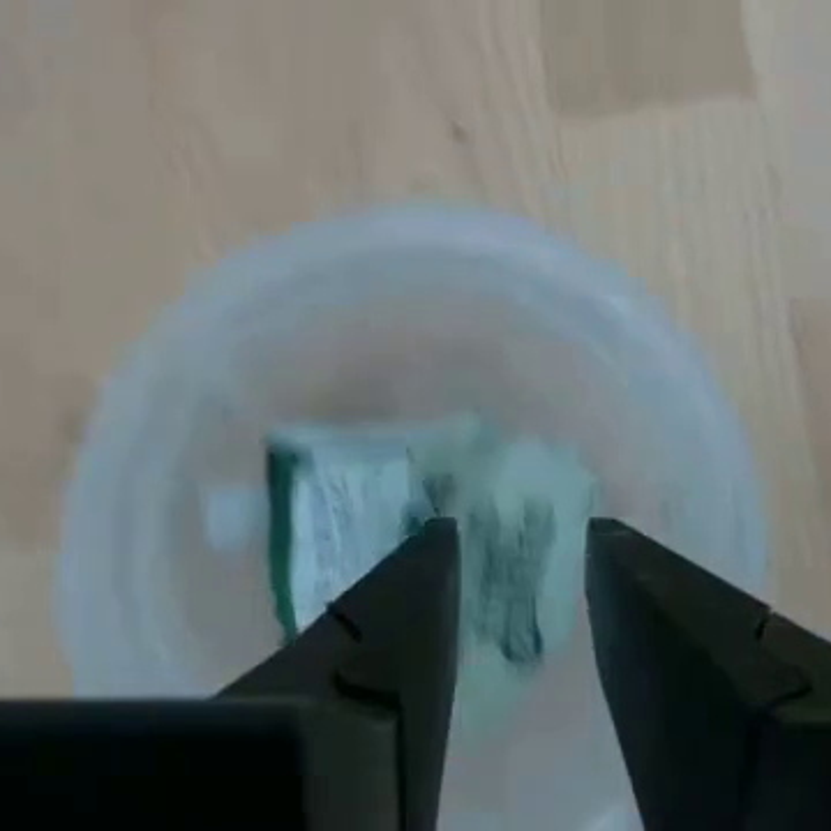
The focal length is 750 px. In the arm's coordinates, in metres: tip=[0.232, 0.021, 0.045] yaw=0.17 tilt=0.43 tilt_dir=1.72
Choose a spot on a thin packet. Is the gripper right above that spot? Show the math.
Thin packet: pixel (502, 578)
Going straight down, the gripper lands at: (499, 524)
Gap right in the picture ≈ 0.000 m
Gap up in the picture ≈ -0.011 m
Picture right, in the arm's axes = (cos(yaw), sin(yaw)) = (cos(0.17), sin(0.17)) = (0.986, 0.169)
Picture up, in the arm's axes = (-sin(yaw), cos(yaw)) = (-0.169, 0.986)
Move = gap right · picture right + gap up · picture up = 0.000 · (0.986, 0.169) + (-0.011) · (-0.169, 0.986) = (0.002, -0.011) m
Goal = tip + move = (0.232, 0.021) + (0.002, -0.011) = (0.234, 0.010) m
Distance to move = √(0.002² + (-0.011)²) = 0.011 m
Lined up (within 0.02 m)? 0.011 < 0.02, so yes
